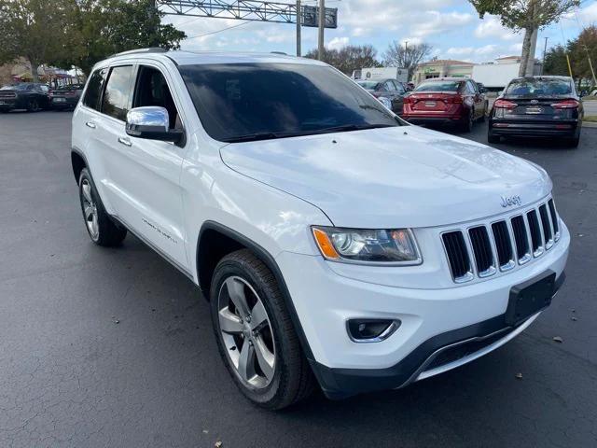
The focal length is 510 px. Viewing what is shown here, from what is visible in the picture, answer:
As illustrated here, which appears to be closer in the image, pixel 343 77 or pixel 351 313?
pixel 351 313

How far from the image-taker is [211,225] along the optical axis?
2742 millimetres

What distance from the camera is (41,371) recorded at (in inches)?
123

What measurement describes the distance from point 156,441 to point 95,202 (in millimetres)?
2995

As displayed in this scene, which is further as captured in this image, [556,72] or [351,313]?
[556,72]

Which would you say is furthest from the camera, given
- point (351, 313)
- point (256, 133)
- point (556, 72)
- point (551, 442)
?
point (556, 72)

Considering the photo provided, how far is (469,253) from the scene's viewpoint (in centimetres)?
223

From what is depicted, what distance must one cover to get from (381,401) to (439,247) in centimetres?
111

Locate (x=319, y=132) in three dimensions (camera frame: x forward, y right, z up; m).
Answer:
(3.35, 0.14, 0.61)

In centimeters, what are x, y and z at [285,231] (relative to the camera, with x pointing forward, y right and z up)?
(224, -6, -4)

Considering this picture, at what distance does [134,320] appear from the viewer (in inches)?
148

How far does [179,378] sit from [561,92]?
1084 centimetres

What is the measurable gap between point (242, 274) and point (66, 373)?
1435 millimetres

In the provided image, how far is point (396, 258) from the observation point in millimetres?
2139

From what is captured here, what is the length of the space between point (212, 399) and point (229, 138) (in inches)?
59.4

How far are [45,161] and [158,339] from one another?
9.04 metres

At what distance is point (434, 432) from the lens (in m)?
2.56

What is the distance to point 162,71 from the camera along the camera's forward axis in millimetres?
3529

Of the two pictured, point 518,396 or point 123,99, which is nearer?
point 518,396

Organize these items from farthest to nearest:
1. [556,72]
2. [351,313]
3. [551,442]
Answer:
[556,72], [551,442], [351,313]

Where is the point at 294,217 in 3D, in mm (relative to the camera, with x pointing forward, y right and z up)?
(2229, -18, 27)

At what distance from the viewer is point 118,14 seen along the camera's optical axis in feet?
107

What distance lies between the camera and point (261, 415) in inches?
106
